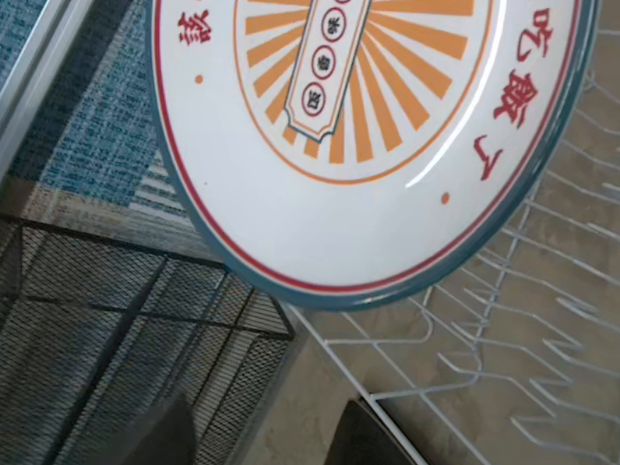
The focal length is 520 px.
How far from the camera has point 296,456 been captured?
0.685 metres

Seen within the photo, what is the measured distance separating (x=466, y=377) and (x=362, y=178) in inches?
13.75

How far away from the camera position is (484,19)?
15.1cm

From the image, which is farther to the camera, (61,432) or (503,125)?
(61,432)

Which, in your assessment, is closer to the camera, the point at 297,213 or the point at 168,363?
the point at 297,213

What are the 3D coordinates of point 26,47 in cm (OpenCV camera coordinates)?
(-23.3, -15.2, 50.2)

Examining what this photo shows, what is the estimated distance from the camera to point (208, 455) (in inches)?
26.64

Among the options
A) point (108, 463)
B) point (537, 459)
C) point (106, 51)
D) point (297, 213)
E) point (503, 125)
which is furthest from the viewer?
point (106, 51)

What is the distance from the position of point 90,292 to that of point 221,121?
1.590ft

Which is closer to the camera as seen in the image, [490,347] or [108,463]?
[108,463]

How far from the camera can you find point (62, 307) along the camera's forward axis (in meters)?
0.667

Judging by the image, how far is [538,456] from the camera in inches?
15.92

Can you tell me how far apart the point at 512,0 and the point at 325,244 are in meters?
0.101

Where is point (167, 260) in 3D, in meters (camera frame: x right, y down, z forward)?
(-0.147, 0.023, 0.655)

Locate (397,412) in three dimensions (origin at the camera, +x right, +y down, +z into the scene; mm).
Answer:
(92, 164, 552)

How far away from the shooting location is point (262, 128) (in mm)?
224

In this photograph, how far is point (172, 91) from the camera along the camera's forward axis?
24.4cm

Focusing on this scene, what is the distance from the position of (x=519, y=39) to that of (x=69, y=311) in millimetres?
629

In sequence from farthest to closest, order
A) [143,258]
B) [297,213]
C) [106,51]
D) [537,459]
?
[143,258]
[106,51]
[537,459]
[297,213]

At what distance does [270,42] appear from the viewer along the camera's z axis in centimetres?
22.0

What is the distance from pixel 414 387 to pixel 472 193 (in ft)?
1.371

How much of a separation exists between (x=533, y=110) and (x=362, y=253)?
0.242 feet

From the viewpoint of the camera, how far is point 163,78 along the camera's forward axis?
24.5 centimetres
